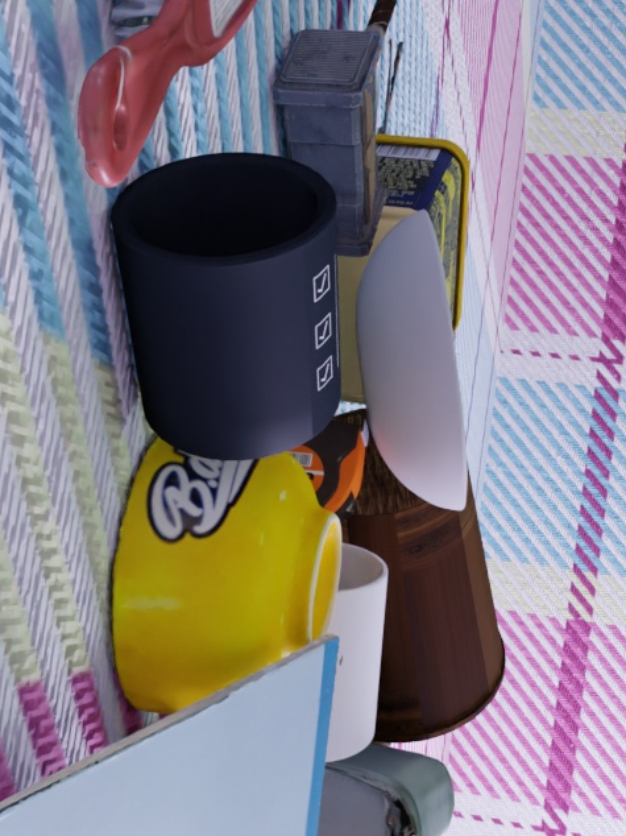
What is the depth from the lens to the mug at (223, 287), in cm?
41.9
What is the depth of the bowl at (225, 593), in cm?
47.4
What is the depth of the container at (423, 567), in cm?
72.7
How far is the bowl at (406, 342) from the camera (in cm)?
60.4
